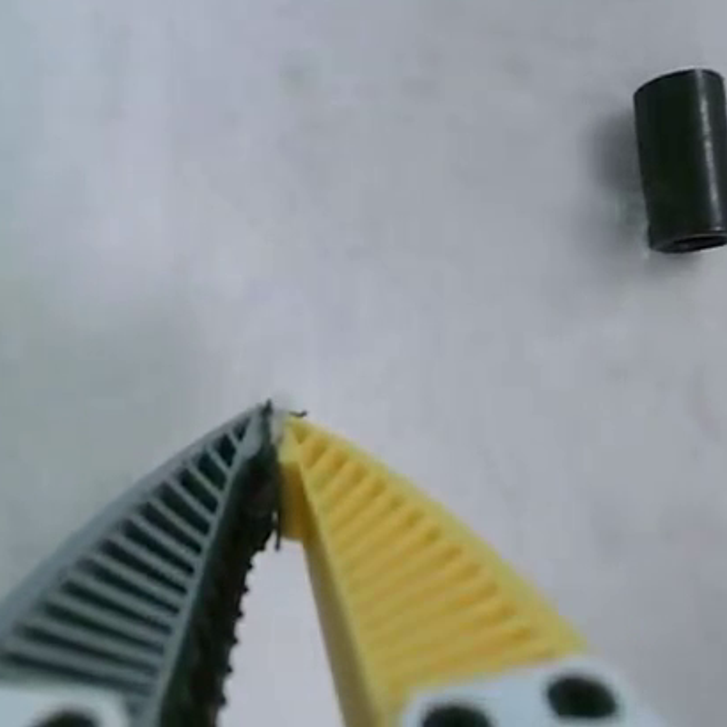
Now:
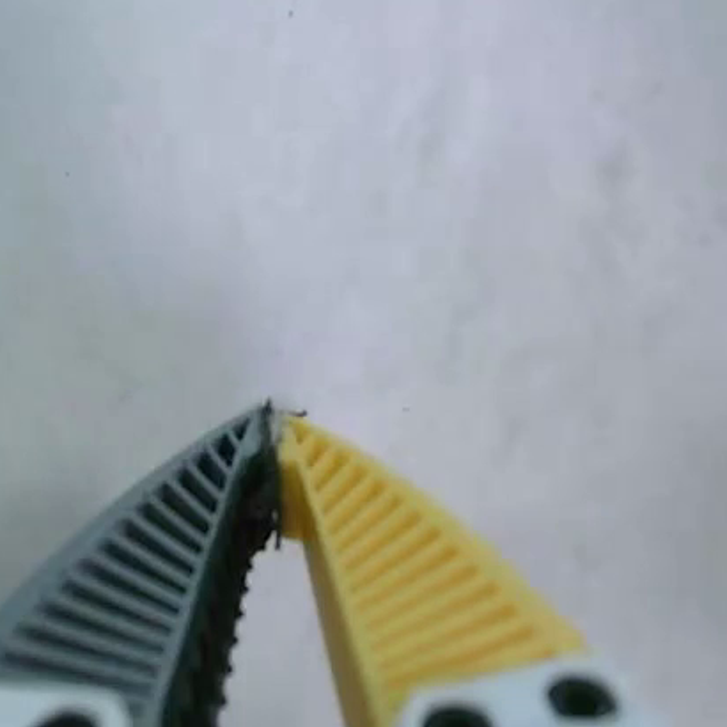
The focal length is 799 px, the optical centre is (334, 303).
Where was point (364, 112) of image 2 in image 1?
[38, 94]
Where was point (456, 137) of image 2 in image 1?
[137, 93]
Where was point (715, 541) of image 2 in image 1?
[476, 414]
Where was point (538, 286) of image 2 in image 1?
[254, 220]
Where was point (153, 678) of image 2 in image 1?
on the gripper
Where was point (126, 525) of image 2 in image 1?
on the gripper
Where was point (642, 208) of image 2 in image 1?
[335, 113]
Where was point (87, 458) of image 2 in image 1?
out of view
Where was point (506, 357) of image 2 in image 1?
[240, 299]
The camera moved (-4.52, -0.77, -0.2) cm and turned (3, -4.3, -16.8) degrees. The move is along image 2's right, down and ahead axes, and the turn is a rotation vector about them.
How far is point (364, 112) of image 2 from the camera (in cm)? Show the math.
In image 1: (38, 94)
Lens distortion: small
With the camera's turn undone = (38, 94) rotated by (-3, 4.3, 16.8) degrees = (171, 77)
Shift in x = 171 - 364 = -193 px
Pixels from centre = 171 - 334 = -163 px
Depth = (focal length * move right - pixels from centre * move ahead) / shift = (799 * (-4.52) - (-163) * (-0.2)) / (-193) = (-3611.48 - 32.6) / (-193) = -3644.08 / (-193) = 18.9 cm
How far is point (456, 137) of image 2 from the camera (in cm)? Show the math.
In image 1: (137, 93)
Lens distortion: small
With the camera's turn undone = (137, 93) rotated by (-3, 4.3, 16.8) degrees = (262, 101)
Shift in x = 262 - 456 = -194 px
Pixels from centre = 262 - 334 = -72 px
Depth = (focal length * move right - pixels from centre * move ahead) / shift = (799 * (-4.52) - (-72) * (-0.2)) / (-194) = (-3611.48 - 14.4) / (-194) = -3625.88 / (-194) = 18.7 cm
